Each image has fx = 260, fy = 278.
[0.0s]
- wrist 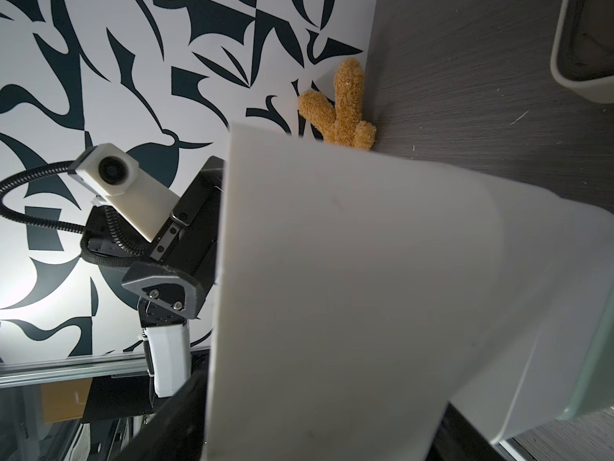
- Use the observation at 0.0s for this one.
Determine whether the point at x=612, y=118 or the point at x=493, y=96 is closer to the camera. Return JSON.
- {"answer": "point at x=612, y=118"}
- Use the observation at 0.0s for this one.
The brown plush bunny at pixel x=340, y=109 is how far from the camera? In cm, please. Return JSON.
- {"answer_cm": 64.2}
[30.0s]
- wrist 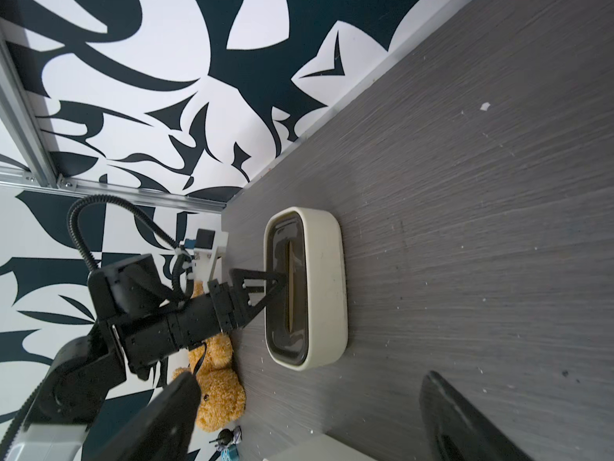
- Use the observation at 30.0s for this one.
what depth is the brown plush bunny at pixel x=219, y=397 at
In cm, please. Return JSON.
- {"answer_cm": 58.9}
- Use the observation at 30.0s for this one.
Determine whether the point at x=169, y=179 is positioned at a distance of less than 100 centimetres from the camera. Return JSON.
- {"answer": true}
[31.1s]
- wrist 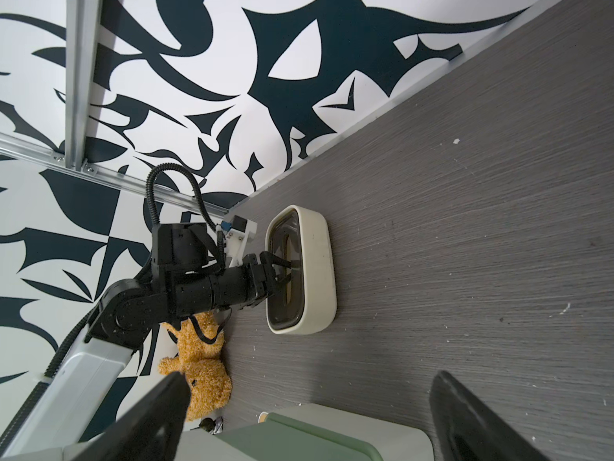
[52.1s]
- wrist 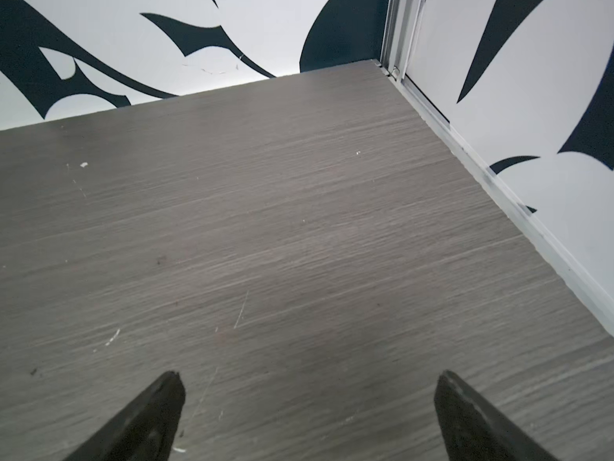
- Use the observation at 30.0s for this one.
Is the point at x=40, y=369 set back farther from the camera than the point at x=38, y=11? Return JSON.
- {"answer": true}
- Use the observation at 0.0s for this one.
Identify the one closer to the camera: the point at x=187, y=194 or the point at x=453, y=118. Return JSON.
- {"answer": "point at x=187, y=194"}
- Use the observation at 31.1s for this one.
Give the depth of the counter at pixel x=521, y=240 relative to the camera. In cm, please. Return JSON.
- {"answer_cm": 27.1}
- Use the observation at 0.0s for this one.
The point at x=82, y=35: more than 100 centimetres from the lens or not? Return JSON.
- {"answer": false}
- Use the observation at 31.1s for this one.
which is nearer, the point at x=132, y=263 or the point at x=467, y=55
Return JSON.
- {"answer": "point at x=467, y=55"}
